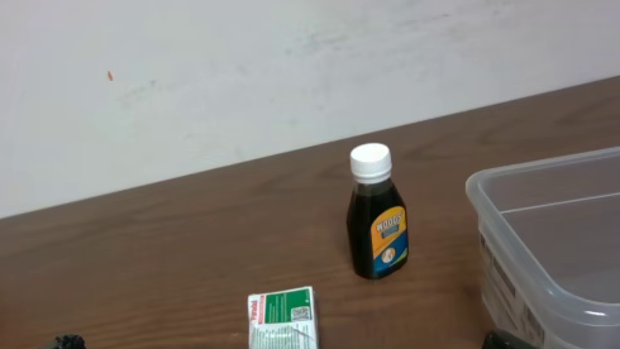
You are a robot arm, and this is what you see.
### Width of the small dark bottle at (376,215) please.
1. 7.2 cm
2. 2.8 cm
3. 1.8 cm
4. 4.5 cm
4

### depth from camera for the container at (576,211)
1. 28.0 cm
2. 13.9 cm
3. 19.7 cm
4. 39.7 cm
1

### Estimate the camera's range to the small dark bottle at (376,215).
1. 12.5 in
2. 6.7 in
1

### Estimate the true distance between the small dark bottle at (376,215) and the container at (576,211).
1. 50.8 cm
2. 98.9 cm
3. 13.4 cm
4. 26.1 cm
3

